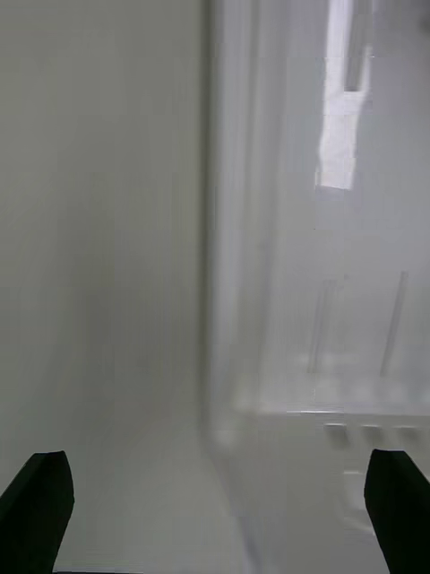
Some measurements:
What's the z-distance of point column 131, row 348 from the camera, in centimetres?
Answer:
It's 25.3 centimetres away.
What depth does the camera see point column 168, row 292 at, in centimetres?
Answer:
The depth is 23.8 centimetres.
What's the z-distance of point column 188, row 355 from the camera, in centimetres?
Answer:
Somewhere near 25.4 centimetres.
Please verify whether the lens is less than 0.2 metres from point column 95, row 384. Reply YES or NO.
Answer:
NO
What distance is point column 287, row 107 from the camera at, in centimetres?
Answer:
19.7 centimetres or so.
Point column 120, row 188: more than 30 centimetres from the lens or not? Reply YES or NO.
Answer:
NO
